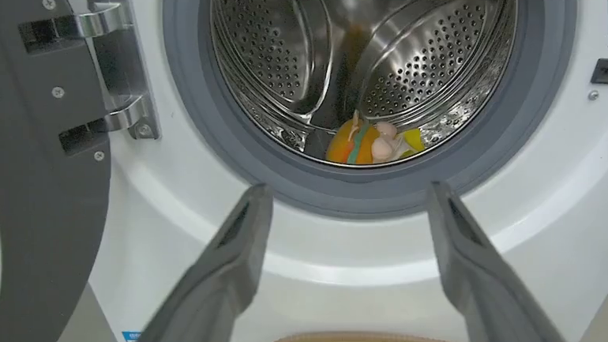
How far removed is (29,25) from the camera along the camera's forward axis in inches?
10.55

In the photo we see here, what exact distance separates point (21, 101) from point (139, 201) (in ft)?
0.501

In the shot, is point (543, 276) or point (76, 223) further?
point (543, 276)

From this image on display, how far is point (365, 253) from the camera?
1.423ft

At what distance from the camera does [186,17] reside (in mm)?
322

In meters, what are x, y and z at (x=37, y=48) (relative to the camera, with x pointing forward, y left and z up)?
(0.278, 0.178, 0.082)

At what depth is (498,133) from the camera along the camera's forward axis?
0.351 metres

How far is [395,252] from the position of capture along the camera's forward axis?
0.429 m

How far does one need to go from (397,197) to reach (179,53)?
242 mm

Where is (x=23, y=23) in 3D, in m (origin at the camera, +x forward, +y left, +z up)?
(0.260, 0.175, 0.093)

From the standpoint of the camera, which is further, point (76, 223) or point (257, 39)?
point (257, 39)

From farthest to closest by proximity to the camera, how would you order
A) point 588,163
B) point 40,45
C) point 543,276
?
point 543,276 → point 588,163 → point 40,45

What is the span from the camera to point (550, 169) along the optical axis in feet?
1.167

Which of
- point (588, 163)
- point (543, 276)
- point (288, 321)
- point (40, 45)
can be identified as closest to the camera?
point (40, 45)

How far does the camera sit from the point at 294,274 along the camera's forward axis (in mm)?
440

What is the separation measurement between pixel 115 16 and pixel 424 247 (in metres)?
0.364

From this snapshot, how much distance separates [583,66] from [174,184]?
0.402 metres

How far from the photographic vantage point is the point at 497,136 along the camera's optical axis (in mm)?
352

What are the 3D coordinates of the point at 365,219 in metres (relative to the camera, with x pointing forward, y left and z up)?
(0.412, -0.065, -0.053)

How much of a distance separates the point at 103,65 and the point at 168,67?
5.2 cm

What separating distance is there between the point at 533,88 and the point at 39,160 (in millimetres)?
392

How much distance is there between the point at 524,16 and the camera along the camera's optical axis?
1.029 feet
